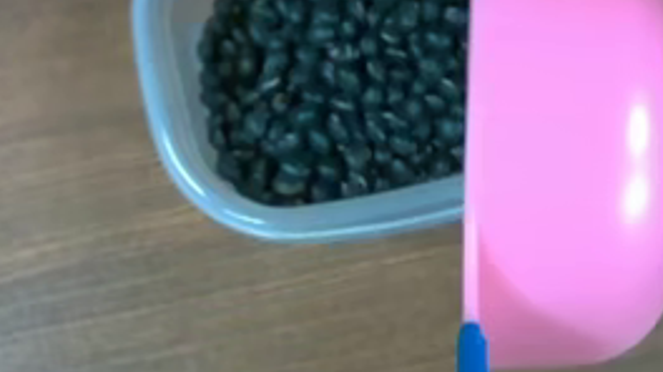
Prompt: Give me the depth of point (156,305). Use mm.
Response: Estimated at 324 mm.

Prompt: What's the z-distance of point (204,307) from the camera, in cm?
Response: About 32 cm from the camera.

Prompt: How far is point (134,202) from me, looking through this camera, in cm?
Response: Roughly 33 cm from the viewpoint.

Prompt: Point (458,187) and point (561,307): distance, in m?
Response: approx 0.15 m

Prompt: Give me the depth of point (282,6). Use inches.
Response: Estimated at 12 in.

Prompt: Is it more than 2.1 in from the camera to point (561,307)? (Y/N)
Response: Y

